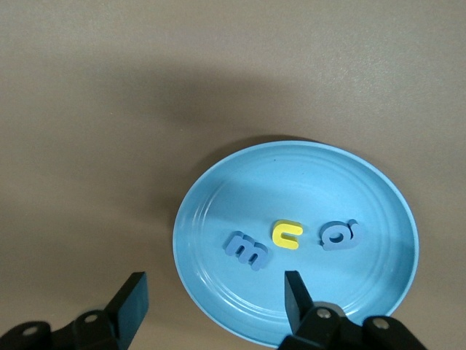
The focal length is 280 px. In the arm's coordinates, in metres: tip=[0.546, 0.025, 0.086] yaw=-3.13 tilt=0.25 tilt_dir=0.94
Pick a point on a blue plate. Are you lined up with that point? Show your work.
Blue plate: at (218, 211)
Going straight down, the gripper lands at: (236, 213)
Error right in the picture ≈ -0.016 m
Error up in the picture ≈ 0.002 m
Picture right, in the arm's axes = (cos(yaw), sin(yaw)) = (cos(-3.13), sin(-3.13)) = (-1.000, -0.012)
Picture up, in the arm's axes = (-sin(yaw), cos(yaw)) = (0.012, -1.000)
Move = error right * picture right + error up * picture up = -0.016 * (-1.000, -0.012) + 0.002 * (0.012, -1.000) = (0.016, -0.002) m
Goal = tip + move = (0.546, 0.025) + (0.016, -0.002) = (0.562, 0.023) m
Distance to move = sqrt(0.016^2 + (-0.002)^2) = 0.016 m
Lined up (within 0.02 m)? 0.016 < 0.02, so yes
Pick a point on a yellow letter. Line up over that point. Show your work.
Yellow letter: at (286, 233)
Going straight down, the gripper lands at: (236, 213)
Error right in the picture ≈ 0.043 m
Error up in the picture ≈ -0.016 m
Picture right, in the arm's axes = (cos(yaw), sin(yaw)) = (cos(-3.13), sin(-3.13)) = (-1.000, -0.012)
Picture up, in the arm's axes = (-sin(yaw), cos(yaw)) = (0.012, -1.000)
Move = error right * picture right + error up * picture up = 0.043 * (-1.000, -0.012) + (-0.016) * (0.012, -1.000) = (-0.043, 0.015) m
Goal = tip + move = (0.546, 0.025) + (-0.043, 0.015) = (0.503, 0.040) m
Distance to move = sqrt((-0.043)^2 + 0.015^2) = 0.046 m
Lined up before moving (within 0.02 m)? 0.046 >= 0.02, so no
